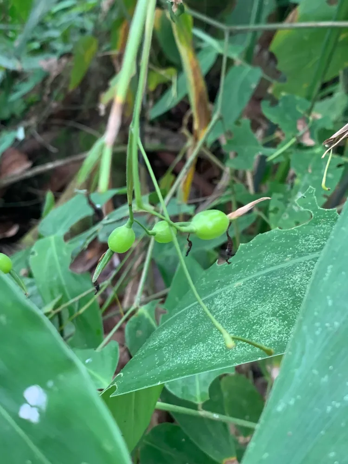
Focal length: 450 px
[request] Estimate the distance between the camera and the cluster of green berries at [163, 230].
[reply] 0.165 metres.
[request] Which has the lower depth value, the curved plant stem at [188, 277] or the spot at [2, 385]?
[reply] The spot at [2, 385].
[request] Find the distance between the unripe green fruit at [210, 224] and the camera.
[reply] 0.160 metres.
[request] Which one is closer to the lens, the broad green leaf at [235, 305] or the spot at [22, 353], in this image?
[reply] The spot at [22, 353].
